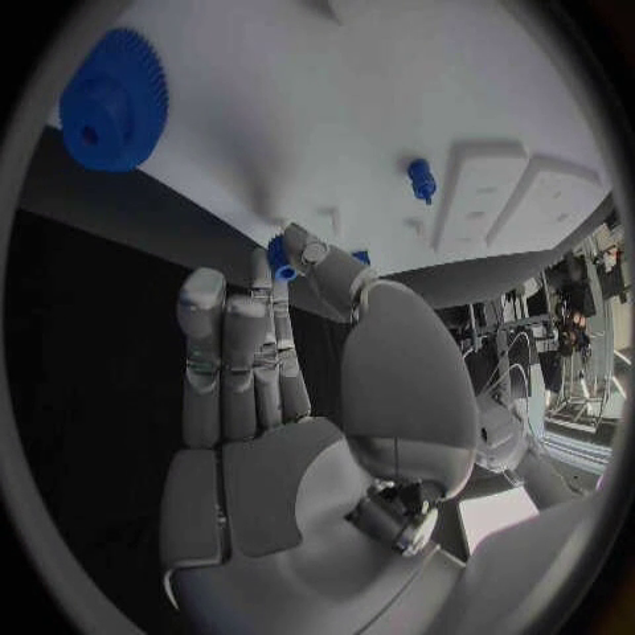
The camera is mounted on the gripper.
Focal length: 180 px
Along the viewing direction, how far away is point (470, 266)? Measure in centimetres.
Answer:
20.9 cm.
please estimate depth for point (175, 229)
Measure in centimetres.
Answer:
12.4 cm.
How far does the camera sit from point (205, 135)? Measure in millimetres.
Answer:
60 mm.
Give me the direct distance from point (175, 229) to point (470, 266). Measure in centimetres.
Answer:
37.9 cm.
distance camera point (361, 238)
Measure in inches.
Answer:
6.3 in.
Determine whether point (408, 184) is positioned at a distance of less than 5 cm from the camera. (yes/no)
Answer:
No.
